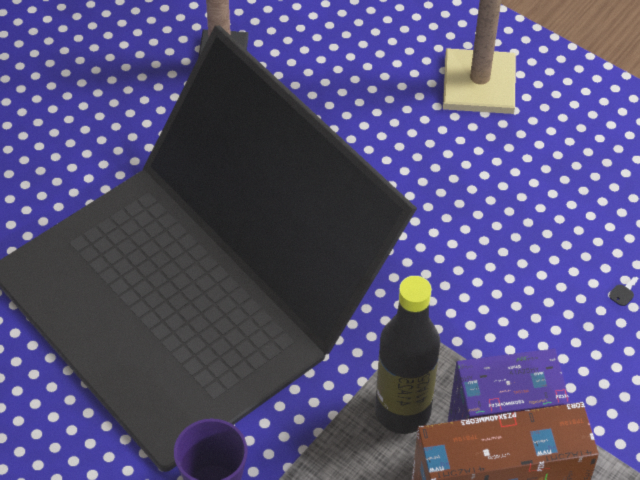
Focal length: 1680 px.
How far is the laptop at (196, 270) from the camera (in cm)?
178.4
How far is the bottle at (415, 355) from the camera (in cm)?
168.0
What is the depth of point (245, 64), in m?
1.834
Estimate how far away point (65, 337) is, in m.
1.814
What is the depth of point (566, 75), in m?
2.052
